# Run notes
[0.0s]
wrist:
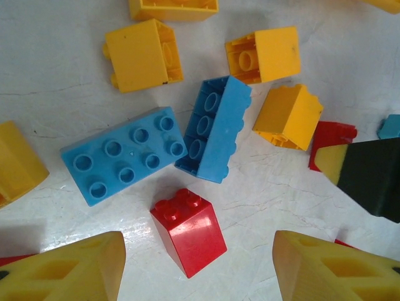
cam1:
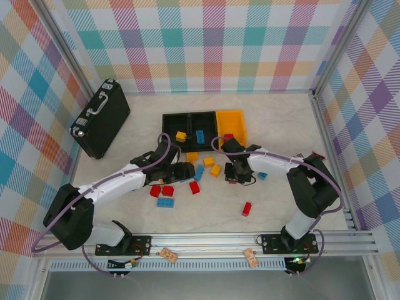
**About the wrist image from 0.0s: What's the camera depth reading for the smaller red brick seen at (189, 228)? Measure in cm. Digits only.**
14.6

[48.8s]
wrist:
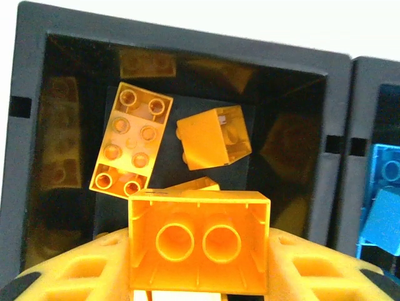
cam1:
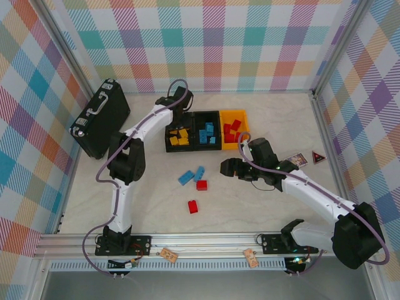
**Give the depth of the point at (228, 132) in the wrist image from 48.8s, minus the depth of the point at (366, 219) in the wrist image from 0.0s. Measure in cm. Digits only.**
-17.4

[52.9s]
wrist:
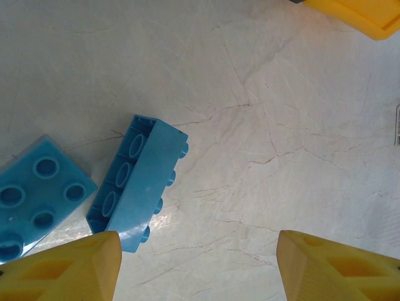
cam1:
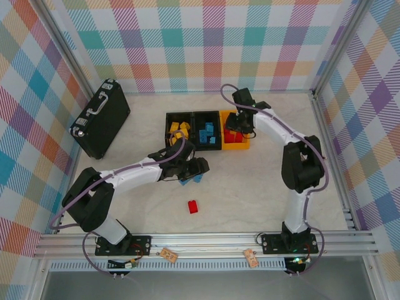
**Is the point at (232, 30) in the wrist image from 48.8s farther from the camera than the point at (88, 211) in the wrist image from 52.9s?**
Yes.

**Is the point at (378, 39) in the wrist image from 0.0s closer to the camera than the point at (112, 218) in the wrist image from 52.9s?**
No.

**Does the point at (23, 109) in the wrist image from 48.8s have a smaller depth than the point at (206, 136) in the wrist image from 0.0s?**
Yes.

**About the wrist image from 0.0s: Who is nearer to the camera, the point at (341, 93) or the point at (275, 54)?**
point at (275, 54)

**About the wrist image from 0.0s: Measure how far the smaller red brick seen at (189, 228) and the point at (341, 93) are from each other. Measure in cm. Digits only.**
21.6

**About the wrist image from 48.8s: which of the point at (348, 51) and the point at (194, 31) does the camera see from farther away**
point at (348, 51)

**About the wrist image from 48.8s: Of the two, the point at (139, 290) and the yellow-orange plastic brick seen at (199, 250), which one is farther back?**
yellow-orange plastic brick seen at (199, 250)

